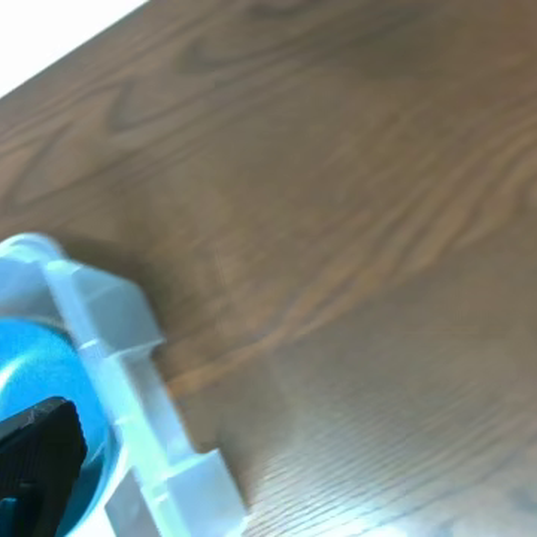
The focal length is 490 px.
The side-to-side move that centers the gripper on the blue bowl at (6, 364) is 25 cm to the left.
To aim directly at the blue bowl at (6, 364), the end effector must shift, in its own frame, down.
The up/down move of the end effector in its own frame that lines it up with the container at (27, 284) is 9 cm down.
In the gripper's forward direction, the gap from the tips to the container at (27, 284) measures 24 cm.
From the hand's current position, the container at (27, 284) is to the left.
